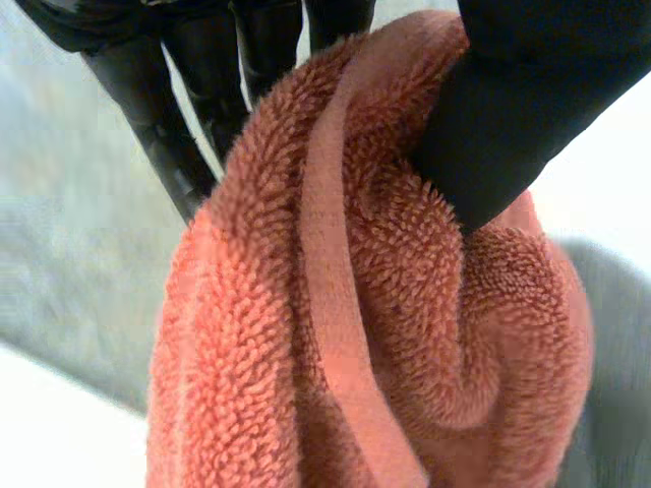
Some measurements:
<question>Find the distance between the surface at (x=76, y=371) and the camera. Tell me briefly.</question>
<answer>47.3 centimetres.</answer>
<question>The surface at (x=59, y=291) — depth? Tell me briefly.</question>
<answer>Approximately 46.2 centimetres.</answer>
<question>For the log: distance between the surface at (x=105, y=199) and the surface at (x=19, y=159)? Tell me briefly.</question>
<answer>Straight line: 9.5 centimetres.</answer>
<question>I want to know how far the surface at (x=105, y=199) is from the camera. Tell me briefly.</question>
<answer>Looks like 46.4 centimetres.</answer>
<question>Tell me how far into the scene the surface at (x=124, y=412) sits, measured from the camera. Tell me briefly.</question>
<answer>Roughly 45.9 centimetres.</answer>
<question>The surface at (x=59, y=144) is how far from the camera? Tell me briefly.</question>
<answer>Estimated at 44.7 centimetres.</answer>
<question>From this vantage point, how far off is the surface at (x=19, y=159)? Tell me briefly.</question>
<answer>43.9 centimetres, roughly.</answer>
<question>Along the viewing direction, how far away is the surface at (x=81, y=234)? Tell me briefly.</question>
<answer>Close to 46.2 centimetres.</answer>
